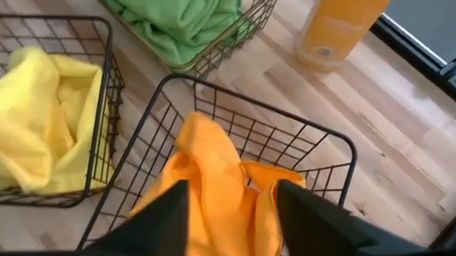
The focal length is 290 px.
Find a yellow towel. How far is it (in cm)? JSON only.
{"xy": [17, 143], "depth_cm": 30.0}
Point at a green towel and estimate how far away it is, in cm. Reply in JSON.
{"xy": [178, 13], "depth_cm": 37.0}
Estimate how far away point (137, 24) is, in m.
0.411
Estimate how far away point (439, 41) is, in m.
1.436
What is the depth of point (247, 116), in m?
0.431
